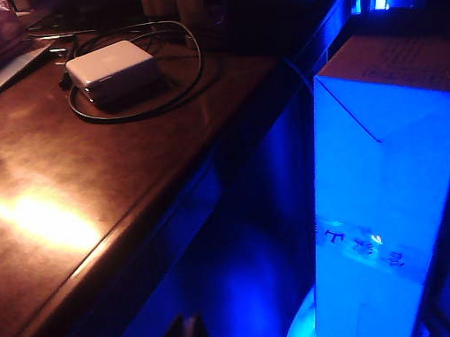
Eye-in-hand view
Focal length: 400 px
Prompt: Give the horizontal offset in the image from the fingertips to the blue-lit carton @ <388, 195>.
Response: right: 5.9 in

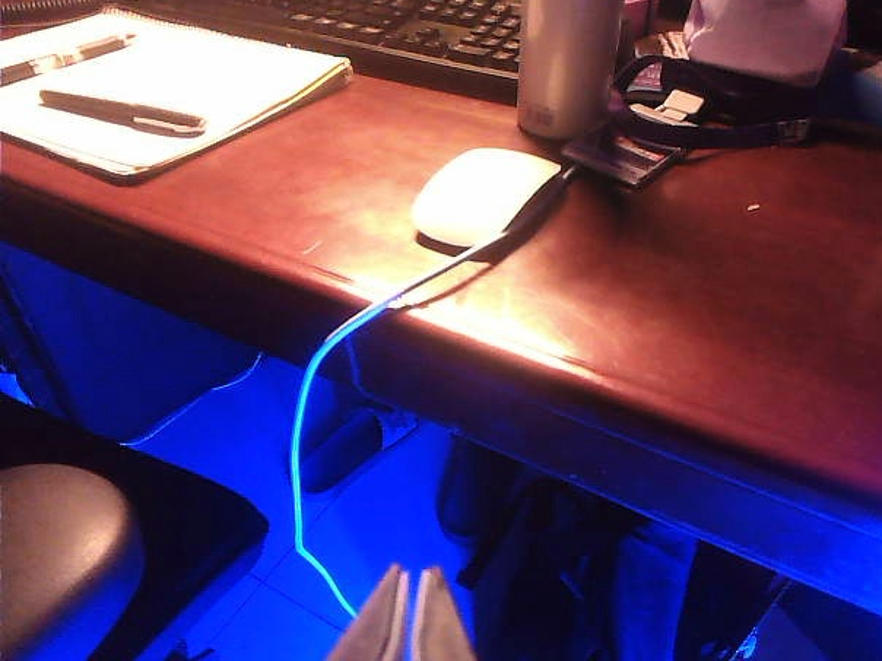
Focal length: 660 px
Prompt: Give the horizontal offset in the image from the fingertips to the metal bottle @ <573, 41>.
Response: right: 2.6 in

